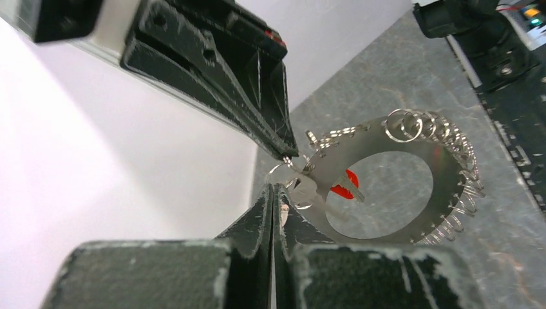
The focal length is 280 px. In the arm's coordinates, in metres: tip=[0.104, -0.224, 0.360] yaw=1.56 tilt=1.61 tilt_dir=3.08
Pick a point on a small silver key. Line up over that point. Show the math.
Small silver key: pixel (344, 181)
Going straight down, the gripper lands at: (534, 301)
Gap right in the picture: about 0.000 m
Gap up in the picture: about 0.034 m
Picture right, in the arm's axes = (cos(yaw), sin(yaw)) = (cos(1.56), sin(1.56)) = (0.011, 1.000)
Picture up, in the arm's axes = (-sin(yaw), cos(yaw)) = (-1.000, 0.011)
Move = gap right * picture right + gap up * picture up = 0.000 * (0.011, 1.000) + 0.034 * (-1.000, 0.011) = (-0.034, 0.000) m
Target = tip + move = (0.104, -0.224) + (-0.034, 0.000) = (0.070, -0.224) m
Distance to move = sqrt((-0.034)^2 + 0.000^2) = 0.034 m
Already lined up (within 0.02 m)? 0.034 >= 0.02, so no
